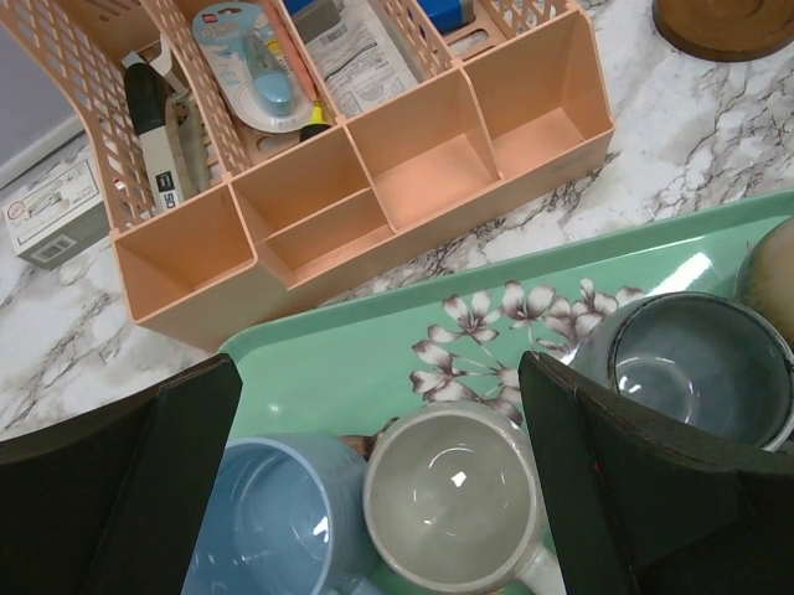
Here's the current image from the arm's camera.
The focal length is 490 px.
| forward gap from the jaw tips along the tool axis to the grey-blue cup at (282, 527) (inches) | 0.3 |
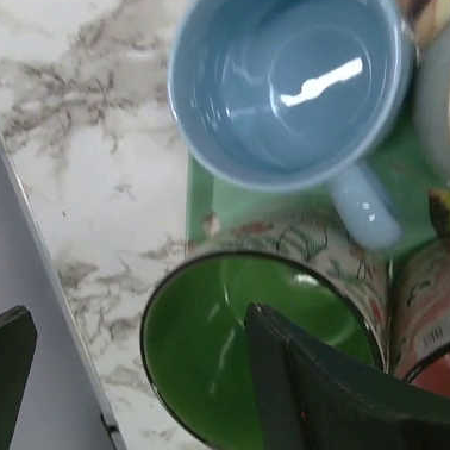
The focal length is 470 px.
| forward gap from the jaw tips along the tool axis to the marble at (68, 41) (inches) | 8.9 |
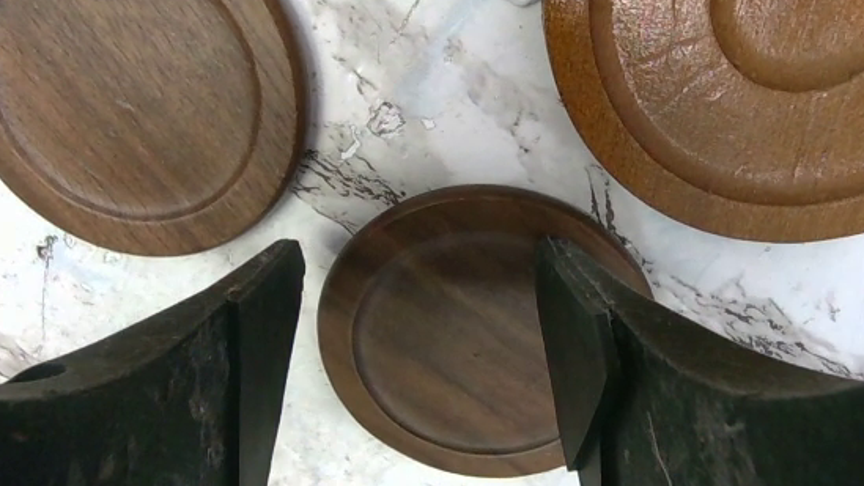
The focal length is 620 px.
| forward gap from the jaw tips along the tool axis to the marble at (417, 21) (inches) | 1.4 |
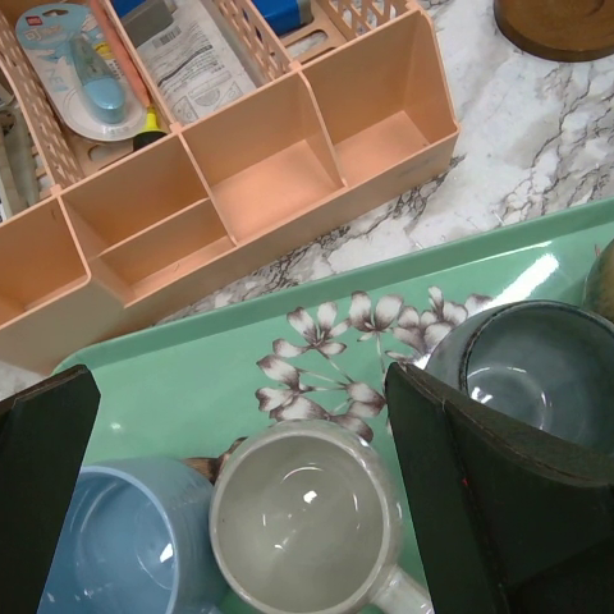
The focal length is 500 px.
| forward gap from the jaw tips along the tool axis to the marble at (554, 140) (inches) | 9.3 |
